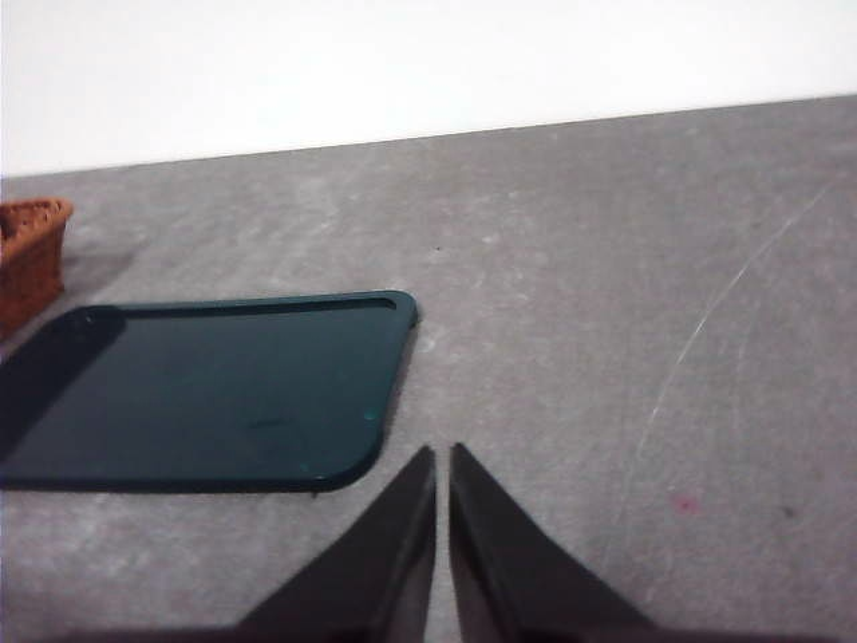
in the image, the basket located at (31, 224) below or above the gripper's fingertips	Above.
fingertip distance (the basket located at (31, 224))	17.6 inches.
